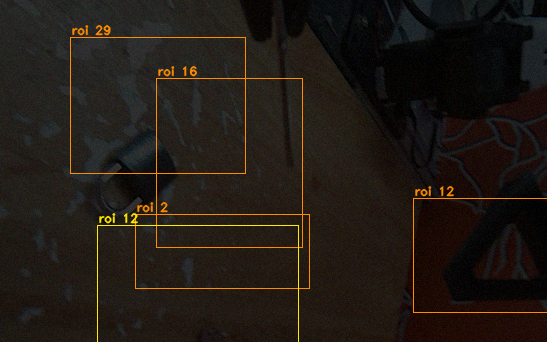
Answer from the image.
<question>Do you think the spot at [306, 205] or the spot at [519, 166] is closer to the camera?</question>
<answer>the spot at [306, 205]</answer>
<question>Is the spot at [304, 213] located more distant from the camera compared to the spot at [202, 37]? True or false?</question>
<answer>true</answer>
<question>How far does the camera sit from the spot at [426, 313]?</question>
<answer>about 662 mm</answer>
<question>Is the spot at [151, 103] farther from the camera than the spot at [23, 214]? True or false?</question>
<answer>true</answer>
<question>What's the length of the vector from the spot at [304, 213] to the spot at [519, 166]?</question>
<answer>about 492 mm</answer>
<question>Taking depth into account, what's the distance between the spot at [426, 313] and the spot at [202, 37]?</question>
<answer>about 591 mm</answer>
